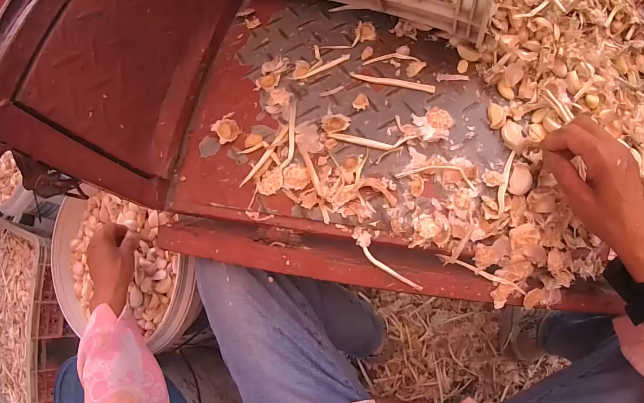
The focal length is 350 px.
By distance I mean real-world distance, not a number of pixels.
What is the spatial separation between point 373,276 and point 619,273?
23.4 cm

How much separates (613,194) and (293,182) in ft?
0.913

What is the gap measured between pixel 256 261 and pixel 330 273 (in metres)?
0.072

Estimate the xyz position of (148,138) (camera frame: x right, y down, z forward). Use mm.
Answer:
(-172, -64, 308)

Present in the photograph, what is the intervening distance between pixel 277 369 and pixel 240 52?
37.0 cm

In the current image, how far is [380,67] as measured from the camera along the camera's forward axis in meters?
0.363

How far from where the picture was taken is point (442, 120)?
33.4cm

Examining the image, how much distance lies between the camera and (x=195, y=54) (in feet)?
1.128

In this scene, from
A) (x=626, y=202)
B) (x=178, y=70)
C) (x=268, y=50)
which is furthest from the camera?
(x=268, y=50)

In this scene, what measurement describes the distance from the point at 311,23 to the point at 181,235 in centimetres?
28.7

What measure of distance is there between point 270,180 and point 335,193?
0.210 ft

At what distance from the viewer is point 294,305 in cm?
37.7

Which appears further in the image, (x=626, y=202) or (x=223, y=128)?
(x=223, y=128)

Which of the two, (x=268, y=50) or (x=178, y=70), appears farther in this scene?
(x=268, y=50)

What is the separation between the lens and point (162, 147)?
322mm

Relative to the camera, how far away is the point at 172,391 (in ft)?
1.459

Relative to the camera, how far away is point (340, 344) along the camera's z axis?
498 mm

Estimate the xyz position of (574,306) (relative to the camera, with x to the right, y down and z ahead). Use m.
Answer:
(0.267, 0.109, 0.283)

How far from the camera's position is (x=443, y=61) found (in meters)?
0.354

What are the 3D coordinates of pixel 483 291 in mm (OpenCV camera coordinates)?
(154, 86, 299)

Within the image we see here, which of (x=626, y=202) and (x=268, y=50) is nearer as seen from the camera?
(x=626, y=202)

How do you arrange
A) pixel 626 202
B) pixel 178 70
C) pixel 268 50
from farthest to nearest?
pixel 268 50 > pixel 178 70 > pixel 626 202

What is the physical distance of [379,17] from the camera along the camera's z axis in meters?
0.378
